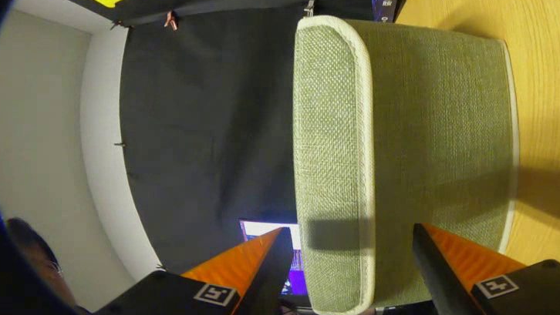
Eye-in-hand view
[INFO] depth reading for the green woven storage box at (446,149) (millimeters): 145
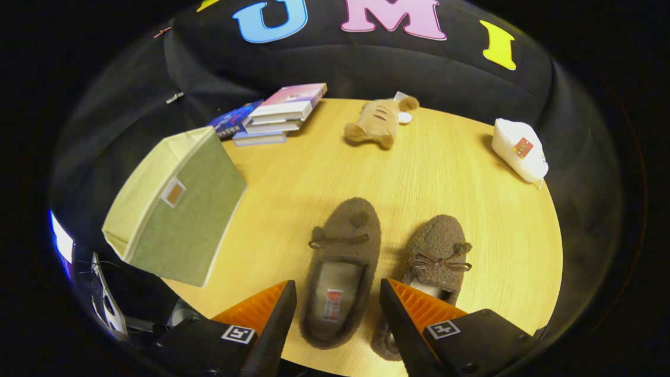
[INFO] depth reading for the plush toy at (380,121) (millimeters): 418
